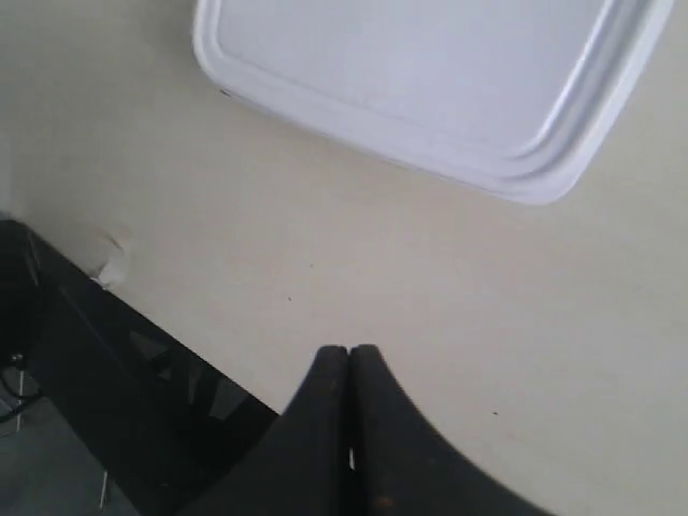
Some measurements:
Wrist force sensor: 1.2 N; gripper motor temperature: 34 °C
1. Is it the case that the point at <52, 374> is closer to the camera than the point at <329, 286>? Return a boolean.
False
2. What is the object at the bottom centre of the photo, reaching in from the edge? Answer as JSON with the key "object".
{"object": "gripper"}
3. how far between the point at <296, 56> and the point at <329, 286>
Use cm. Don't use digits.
Thirteen centimetres.
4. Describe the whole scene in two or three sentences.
A pale, light-coloured surface with a few small dark specks fills most of the view, and part of a smooth white object with rounded corners and a raised rim rests on it. Dark gripper parts reach in from the bottom edge. In the lower left, black structure and a thin dark cable can be seen beside the surface.
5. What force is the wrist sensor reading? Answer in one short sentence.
The wrist force sensor reads 1.2 N.
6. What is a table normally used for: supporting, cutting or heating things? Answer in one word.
Supporting
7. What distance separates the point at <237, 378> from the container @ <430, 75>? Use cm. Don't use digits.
Twenty-four centimetres.
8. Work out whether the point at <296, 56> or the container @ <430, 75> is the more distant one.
The point at <296, 56>.
